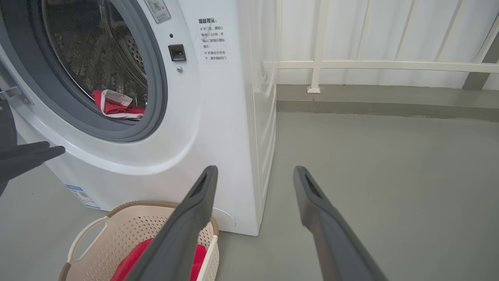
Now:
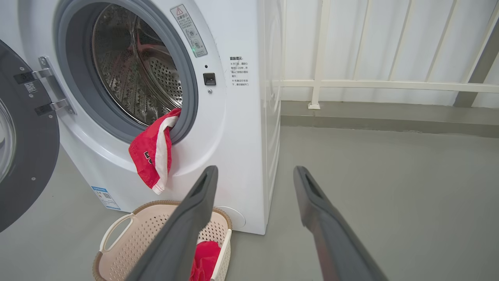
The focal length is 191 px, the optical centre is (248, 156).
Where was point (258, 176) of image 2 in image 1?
[247, 174]
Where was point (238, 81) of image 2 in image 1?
[212, 54]
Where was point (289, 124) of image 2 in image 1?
[285, 110]
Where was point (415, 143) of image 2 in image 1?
[423, 129]
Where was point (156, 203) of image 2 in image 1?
[134, 204]
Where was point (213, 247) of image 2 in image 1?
[199, 249]
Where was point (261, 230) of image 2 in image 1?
[253, 231]
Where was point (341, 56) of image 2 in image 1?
[343, 33]
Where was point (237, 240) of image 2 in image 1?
[227, 241]
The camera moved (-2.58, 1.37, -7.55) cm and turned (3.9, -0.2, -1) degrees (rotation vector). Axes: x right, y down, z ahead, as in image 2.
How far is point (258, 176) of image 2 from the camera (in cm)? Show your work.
Same point in image 1: (247, 174)
Lens distortion: small
Corrected for the turn = (247, 174) rotated by (-3.9, 0.2, 1) degrees = (247, 187)
Parallax in x = 247 - 258 = -11 px
Pixels from centre = 247 - 248 = -1 px
Depth = (focal length × move right - pixels from centre × move ahead) / parallax = (191 × (-2.58) - (-1) × (-7.55)) / (-11) = (-492.78 - 7.55) / (-11) = -500.33 / (-11) = 45.5 cm
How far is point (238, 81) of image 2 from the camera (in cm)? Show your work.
Same point in image 1: (212, 54)
Lens distortion: small
Corrected for the turn = (212, 54) rotated by (-3.9, 0.2, 1) degrees = (215, 70)
Parallax in x = 215 - 238 = -23 px
Pixels from centre = 215 - 248 = -33 px
Depth = (focal length × move right - pixels from centre × move ahead) / parallax = (191 × (-2.58) - (-33) × (-7.55)) / (-23) = (-492.78 - 249.15) / (-23) = -741.93 / (-23) = 32.3 cm
